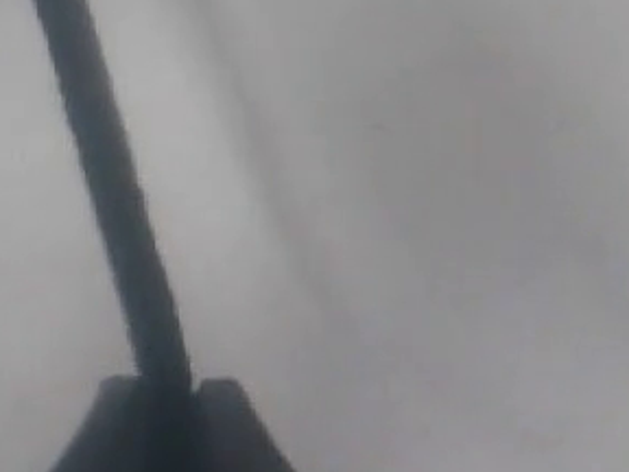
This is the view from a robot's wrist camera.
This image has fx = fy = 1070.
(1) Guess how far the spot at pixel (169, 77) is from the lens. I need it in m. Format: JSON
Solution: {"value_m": 0.206}
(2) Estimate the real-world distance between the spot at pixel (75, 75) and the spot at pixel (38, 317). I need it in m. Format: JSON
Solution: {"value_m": 0.049}
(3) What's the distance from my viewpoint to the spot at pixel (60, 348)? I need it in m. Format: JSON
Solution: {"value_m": 0.210}
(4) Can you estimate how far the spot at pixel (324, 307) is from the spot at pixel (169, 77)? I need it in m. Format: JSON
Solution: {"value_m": 0.053}
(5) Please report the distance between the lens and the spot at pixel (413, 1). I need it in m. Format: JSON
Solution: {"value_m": 0.203}
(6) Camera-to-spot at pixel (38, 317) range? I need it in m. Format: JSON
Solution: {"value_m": 0.210}
